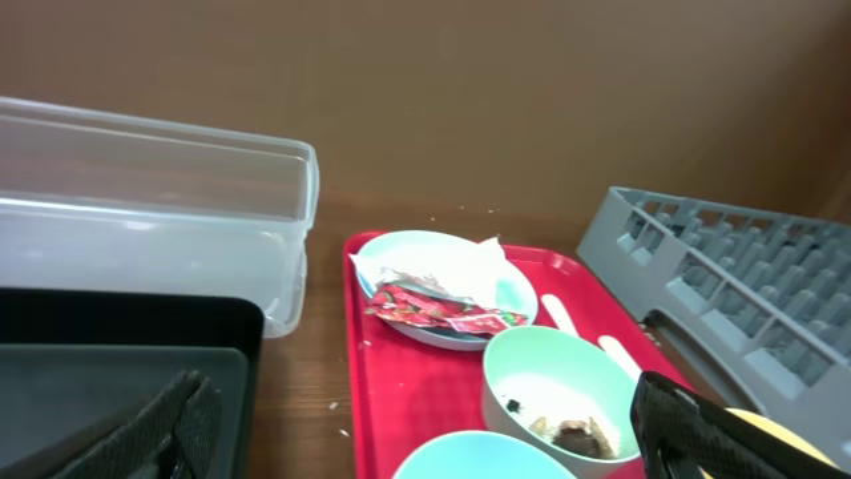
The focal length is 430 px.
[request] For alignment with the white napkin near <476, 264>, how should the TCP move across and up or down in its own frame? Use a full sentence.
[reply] It's 2.2 inches to the right and 6.6 inches down in the gripper's frame.
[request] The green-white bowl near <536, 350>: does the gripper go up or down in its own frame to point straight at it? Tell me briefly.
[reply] Move down.
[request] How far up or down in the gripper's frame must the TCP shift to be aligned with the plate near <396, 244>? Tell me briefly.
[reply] You'd move 5.6 inches down.
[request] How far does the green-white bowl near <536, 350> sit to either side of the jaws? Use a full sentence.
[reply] To be in line with the green-white bowl near <536, 350>, the fingertips should slide 3.5 inches to the right.
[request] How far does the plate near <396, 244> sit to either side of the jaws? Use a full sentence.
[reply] To be in line with the plate near <396, 244>, the fingertips should slide 1.3 inches to the left.
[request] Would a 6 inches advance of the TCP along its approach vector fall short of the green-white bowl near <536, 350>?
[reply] Yes.
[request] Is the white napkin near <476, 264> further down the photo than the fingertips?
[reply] No.
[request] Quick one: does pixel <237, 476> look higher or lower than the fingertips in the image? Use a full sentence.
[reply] In the image, pixel <237, 476> appears lower than the fingertips.
